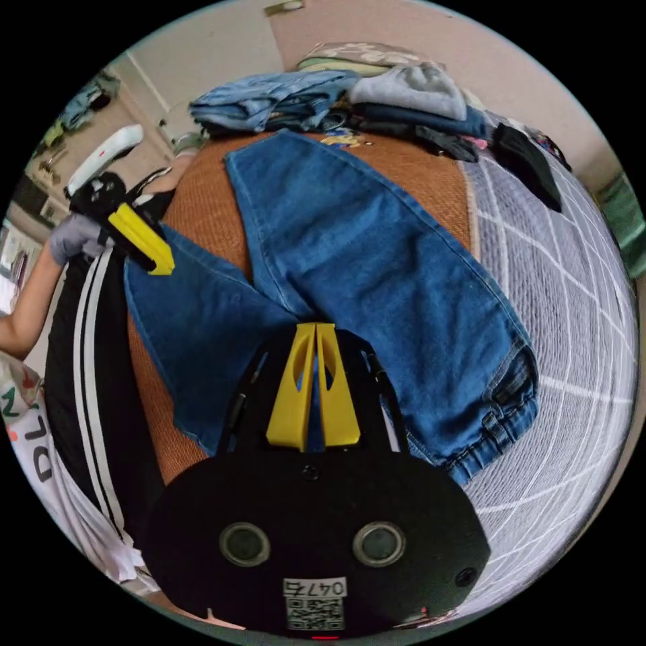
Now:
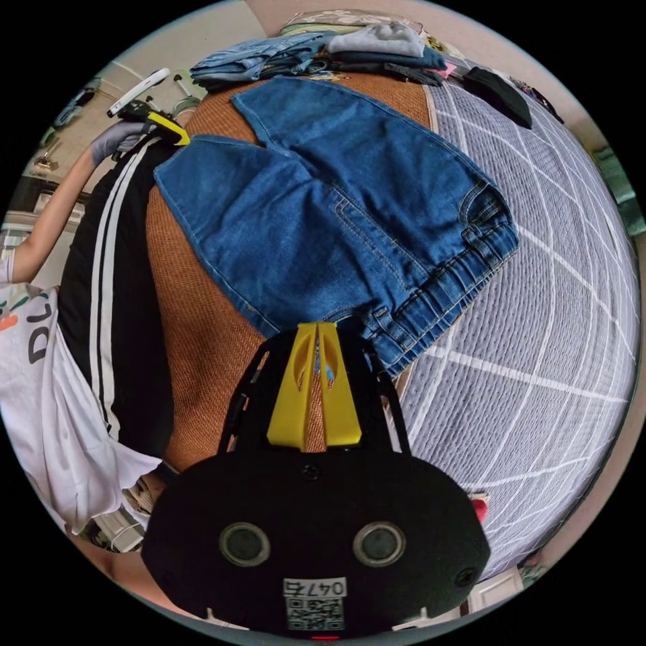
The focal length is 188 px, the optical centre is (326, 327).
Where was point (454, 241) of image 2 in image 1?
[471, 432]
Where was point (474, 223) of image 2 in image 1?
[498, 401]
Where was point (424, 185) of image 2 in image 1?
[455, 362]
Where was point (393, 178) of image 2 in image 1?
[421, 351]
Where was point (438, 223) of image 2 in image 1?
[460, 414]
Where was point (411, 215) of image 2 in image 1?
[432, 408]
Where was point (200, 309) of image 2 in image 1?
[190, 449]
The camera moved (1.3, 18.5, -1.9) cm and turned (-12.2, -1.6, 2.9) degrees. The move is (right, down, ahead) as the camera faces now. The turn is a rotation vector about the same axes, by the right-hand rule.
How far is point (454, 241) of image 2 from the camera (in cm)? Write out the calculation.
In image 1: (471, 432)
Lens distortion: too large to triangulate
Estimated depth ~ 19.3 cm
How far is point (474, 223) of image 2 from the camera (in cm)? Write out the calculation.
In image 1: (498, 401)
Lens distortion: too large to triangulate
Estimated depth ~ 18.6 cm
